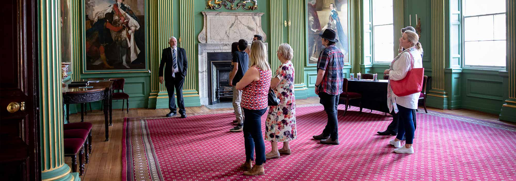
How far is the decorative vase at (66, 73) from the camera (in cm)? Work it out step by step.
Opposite edges: (64, 62), (64, 86)
Real size ≈ 31.2 cm
Size in pixels = 86 - 62 = 24 px
Focal length ≈ 390 px
Depth = focal length · real size / size in pixels = 390 · 31.2 / 24 = 507.0 cm
